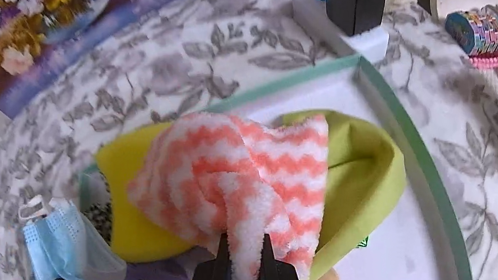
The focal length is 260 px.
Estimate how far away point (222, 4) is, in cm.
29.8
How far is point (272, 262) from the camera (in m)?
0.095
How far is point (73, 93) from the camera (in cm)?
33.4
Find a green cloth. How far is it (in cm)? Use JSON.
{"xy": [366, 167], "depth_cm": 14.7}
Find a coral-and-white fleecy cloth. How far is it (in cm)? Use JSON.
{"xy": [214, 174], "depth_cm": 12.2}
